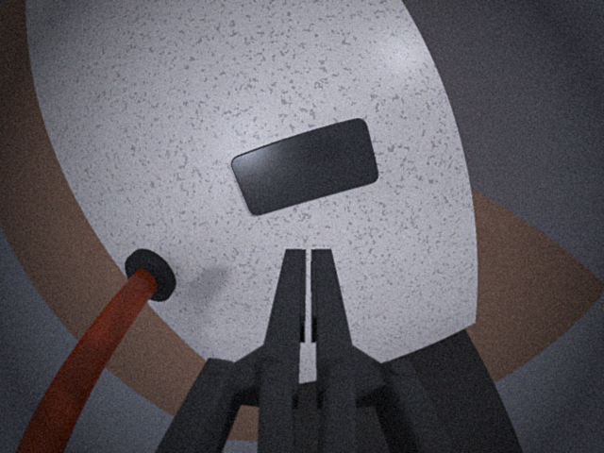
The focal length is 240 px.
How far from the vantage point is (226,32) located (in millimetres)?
179

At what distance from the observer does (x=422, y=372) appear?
1.380 feet

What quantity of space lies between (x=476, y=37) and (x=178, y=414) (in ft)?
2.40

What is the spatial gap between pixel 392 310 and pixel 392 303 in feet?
0.06

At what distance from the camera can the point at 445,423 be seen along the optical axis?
0.29 metres

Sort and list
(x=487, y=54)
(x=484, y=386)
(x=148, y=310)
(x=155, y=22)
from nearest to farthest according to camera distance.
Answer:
1. (x=155, y=22)
2. (x=484, y=386)
3. (x=487, y=54)
4. (x=148, y=310)

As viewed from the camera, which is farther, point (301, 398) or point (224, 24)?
point (301, 398)

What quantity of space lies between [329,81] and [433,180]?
0.16 meters

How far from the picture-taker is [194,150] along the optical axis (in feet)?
0.77

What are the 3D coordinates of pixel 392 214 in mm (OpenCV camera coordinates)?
(105, -14, 261)

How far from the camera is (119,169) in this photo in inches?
9.60

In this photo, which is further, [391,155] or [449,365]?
[449,365]

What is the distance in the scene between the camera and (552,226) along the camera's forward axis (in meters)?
0.35

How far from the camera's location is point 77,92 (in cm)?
19.0

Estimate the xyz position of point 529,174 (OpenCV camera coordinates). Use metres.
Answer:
(0.576, -0.132, 0.389)

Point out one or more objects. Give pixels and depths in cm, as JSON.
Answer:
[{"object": "phone", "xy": [306, 166], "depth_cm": 23.4}]

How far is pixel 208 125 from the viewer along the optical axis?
22.4cm

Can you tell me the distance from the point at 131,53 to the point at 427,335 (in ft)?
2.05
